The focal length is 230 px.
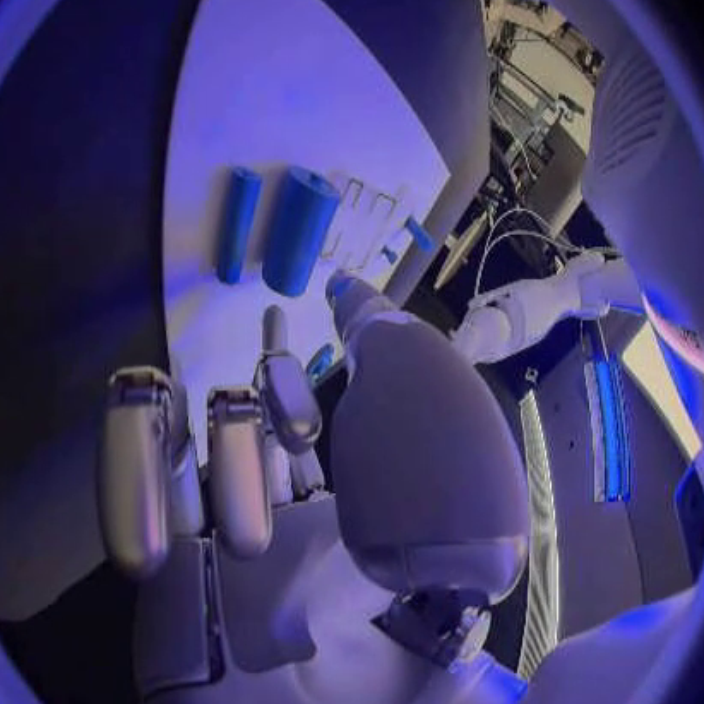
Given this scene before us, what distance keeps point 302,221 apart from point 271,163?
0.105 feet

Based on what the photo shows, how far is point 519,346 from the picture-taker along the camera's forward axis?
396mm

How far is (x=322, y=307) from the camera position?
0.276m

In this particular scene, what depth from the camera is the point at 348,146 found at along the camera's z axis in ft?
0.455

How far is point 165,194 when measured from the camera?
6.9 cm

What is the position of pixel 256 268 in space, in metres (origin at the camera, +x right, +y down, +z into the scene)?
(-0.065, -0.047, 0.146)

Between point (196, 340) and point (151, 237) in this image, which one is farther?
point (196, 340)

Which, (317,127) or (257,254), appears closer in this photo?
(317,127)

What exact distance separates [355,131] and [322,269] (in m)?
0.108

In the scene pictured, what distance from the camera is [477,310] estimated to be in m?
0.427

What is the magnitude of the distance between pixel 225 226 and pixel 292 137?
54 millimetres

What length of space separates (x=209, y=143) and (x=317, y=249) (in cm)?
7.6

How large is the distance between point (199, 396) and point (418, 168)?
30.5cm

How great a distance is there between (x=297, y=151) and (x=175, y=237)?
77 mm

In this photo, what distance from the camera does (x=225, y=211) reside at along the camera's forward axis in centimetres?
10.0

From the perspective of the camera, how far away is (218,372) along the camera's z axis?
17.9 cm

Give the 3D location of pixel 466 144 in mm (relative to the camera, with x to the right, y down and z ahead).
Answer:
(196, -275, 303)

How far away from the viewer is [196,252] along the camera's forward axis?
3.92 inches

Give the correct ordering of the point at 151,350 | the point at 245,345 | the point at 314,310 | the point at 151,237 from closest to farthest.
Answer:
the point at 151,237, the point at 151,350, the point at 245,345, the point at 314,310

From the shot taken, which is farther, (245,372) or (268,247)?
(245,372)

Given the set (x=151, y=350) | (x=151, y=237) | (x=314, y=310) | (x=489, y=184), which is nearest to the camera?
(x=151, y=237)

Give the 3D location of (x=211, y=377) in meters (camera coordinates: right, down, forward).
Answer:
(-0.121, 0.017, 0.175)

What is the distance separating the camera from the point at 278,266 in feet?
0.436
